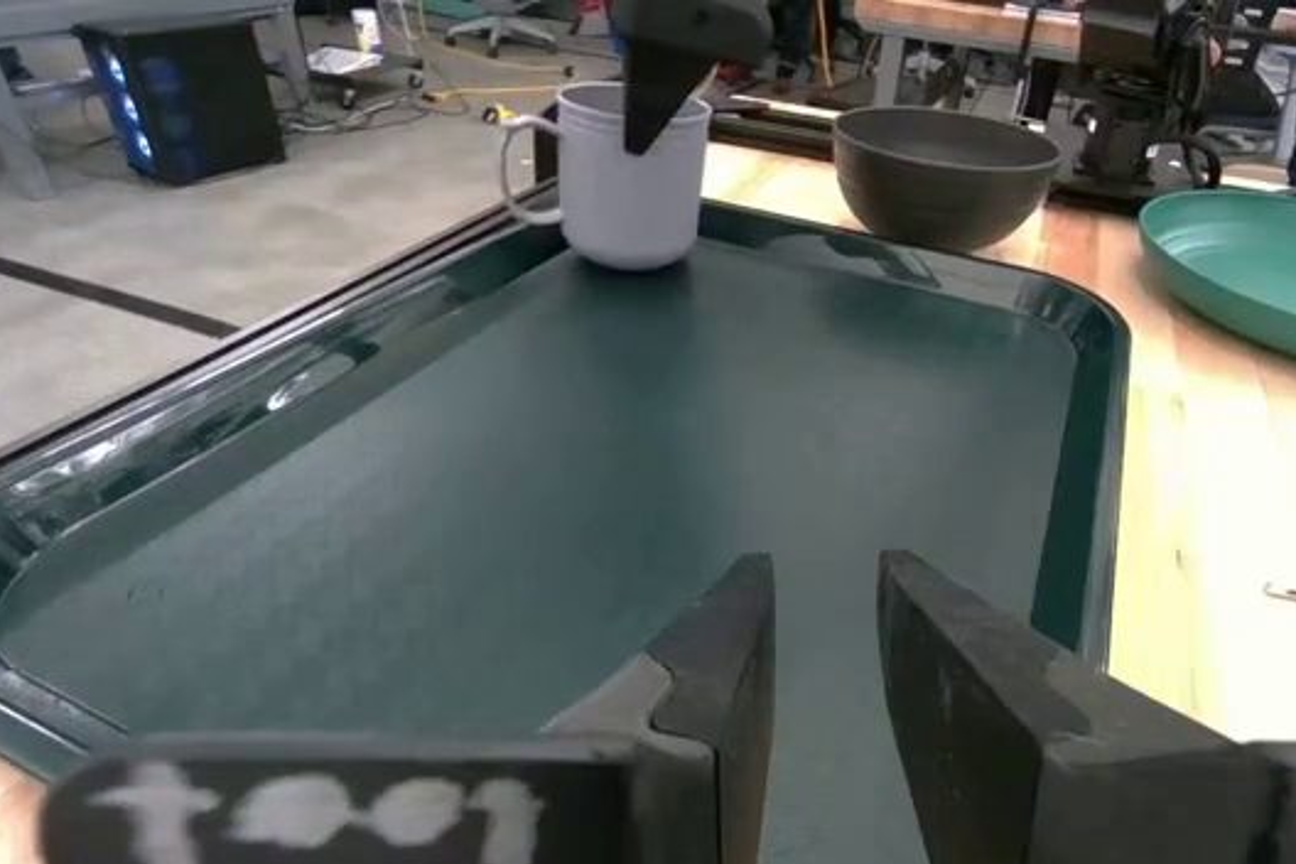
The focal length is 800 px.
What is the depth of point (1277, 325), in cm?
44.2
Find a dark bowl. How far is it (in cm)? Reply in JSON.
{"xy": [943, 173], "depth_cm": 48.3}
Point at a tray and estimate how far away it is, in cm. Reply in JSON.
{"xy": [371, 531], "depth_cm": 28.2}
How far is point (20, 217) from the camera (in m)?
2.391
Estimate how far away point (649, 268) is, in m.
0.479
